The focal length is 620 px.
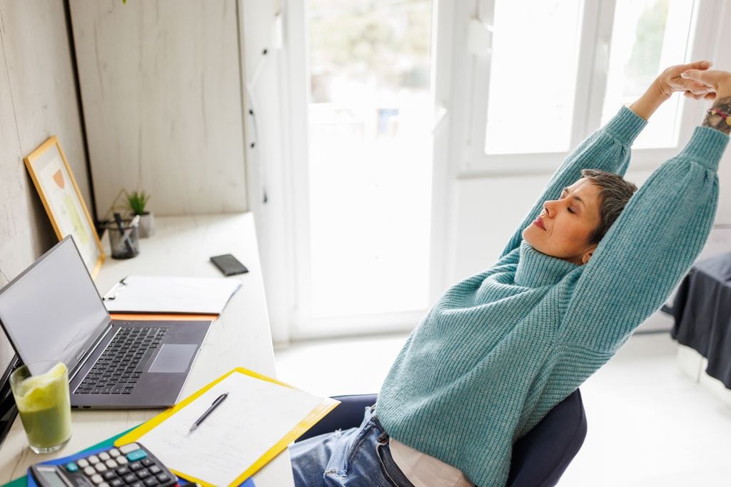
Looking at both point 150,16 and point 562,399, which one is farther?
point 150,16

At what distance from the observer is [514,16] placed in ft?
8.52

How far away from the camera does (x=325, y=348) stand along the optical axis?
9.35 feet

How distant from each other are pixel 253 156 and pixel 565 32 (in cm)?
143

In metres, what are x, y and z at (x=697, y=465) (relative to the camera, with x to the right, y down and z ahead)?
(1.14, 0.76, 2.12)

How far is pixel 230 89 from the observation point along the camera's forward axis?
2141 mm

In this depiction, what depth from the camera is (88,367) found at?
124 centimetres

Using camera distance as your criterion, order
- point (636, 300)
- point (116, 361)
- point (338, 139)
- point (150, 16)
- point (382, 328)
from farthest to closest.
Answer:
1. point (338, 139)
2. point (382, 328)
3. point (150, 16)
4. point (116, 361)
5. point (636, 300)

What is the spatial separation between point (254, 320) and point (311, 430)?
11.5 inches

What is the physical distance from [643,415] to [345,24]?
4.64 m

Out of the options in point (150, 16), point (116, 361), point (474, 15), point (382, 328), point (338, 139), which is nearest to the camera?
point (116, 361)

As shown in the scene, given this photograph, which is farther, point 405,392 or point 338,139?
point 338,139

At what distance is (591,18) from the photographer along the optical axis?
2602 millimetres

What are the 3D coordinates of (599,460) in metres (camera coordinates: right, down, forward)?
(0.82, 0.76, 2.16)

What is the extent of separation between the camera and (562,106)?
108 inches

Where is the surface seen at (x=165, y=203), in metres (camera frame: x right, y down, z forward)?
(-0.72, -0.15, 2.23)

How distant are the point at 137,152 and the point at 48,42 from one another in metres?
0.49

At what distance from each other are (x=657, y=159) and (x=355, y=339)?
5.36ft

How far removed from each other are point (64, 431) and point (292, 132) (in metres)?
1.78

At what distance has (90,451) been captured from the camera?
100 centimetres

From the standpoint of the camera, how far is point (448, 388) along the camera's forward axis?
120 centimetres

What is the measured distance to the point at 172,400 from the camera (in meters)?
1.14

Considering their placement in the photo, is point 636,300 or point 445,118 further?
point 445,118
